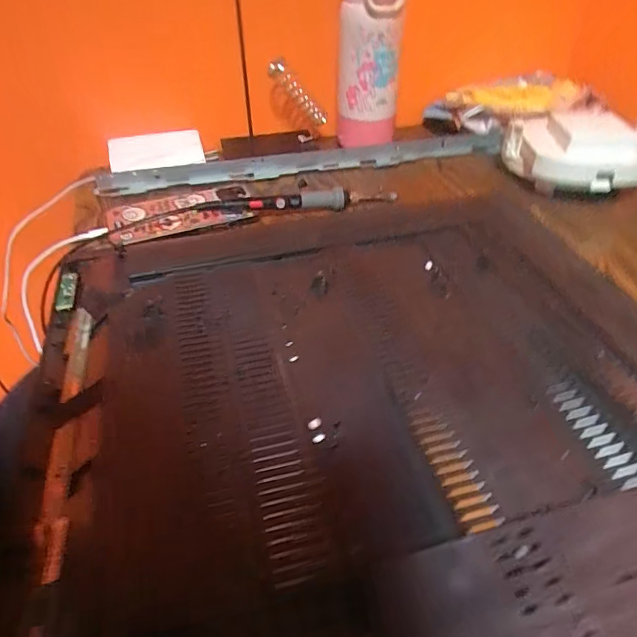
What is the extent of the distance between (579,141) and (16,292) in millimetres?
695

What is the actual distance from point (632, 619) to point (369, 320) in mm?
208

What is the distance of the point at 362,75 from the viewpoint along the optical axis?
0.476m

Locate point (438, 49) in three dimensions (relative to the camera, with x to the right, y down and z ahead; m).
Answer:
(0.137, -0.306, 0.536)

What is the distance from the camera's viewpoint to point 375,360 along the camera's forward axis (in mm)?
338

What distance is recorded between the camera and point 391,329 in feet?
1.082

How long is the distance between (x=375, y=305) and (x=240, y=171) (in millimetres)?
280

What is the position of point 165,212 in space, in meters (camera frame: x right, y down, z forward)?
(-0.153, -0.107, 0.472)

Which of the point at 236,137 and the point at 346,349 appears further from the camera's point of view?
the point at 236,137

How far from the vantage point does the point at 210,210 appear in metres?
0.458

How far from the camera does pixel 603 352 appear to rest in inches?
10.91

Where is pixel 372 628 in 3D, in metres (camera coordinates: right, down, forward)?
(0.020, 0.112, 0.169)

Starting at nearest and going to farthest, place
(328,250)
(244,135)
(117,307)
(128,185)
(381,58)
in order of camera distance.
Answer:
(117,307) → (328,250) → (381,58) → (128,185) → (244,135)

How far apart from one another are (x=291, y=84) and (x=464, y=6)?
206mm

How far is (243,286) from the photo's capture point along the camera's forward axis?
0.332 metres

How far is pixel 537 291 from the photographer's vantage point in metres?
0.311

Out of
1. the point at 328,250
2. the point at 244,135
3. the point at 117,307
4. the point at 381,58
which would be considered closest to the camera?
the point at 117,307

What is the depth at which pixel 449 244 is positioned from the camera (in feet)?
1.156

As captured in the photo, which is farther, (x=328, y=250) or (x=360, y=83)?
(x=360, y=83)

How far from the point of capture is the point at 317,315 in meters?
0.324

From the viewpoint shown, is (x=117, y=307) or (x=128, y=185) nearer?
(x=117, y=307)

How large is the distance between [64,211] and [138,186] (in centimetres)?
8.9

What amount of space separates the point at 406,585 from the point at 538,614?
1.86 inches
